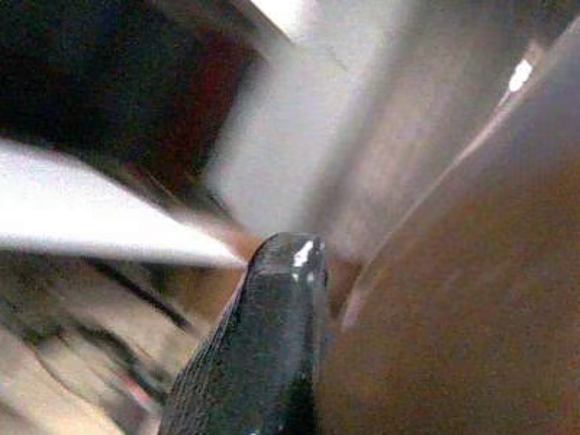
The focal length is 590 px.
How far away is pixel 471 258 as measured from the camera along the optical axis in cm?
7.2

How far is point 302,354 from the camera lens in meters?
0.07

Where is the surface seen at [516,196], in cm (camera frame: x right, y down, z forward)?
(2.7, -0.3, 7.0)

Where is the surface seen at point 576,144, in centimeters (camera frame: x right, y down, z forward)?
(3.3, -0.9, 6.7)

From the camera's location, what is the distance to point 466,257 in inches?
2.85

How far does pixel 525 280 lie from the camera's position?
0.07 meters

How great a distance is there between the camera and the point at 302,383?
0.209ft

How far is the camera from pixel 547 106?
6.8 centimetres

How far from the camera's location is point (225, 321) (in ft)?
0.25

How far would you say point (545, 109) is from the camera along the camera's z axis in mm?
68

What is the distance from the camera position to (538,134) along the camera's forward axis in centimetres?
6.8
